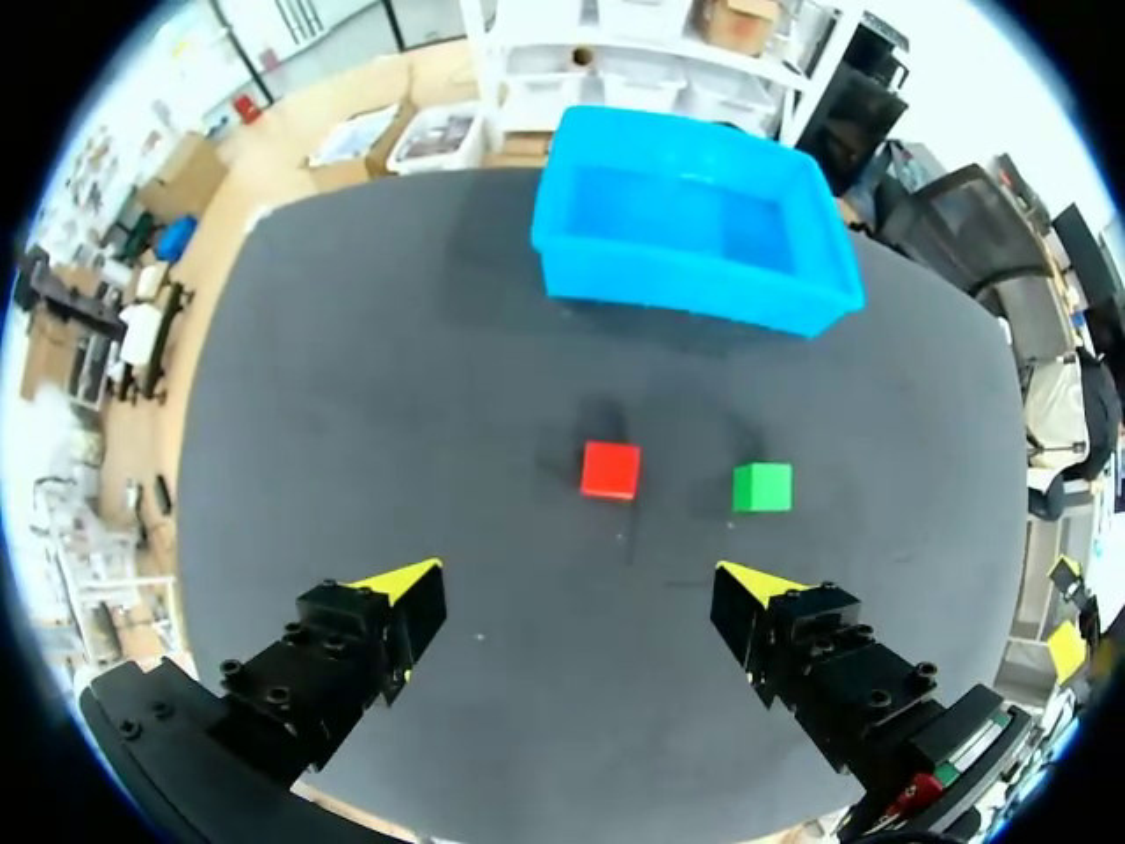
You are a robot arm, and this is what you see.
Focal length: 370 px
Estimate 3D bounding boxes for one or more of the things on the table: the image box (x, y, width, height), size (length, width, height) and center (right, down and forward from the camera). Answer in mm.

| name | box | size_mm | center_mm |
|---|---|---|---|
| green cube | [733, 462, 60, 51] | [32, 31, 29] | [130, 43, 218] |
| blue plastic bin | [531, 107, 334, 231] | [231, 180, 71] | [105, -167, 237] |

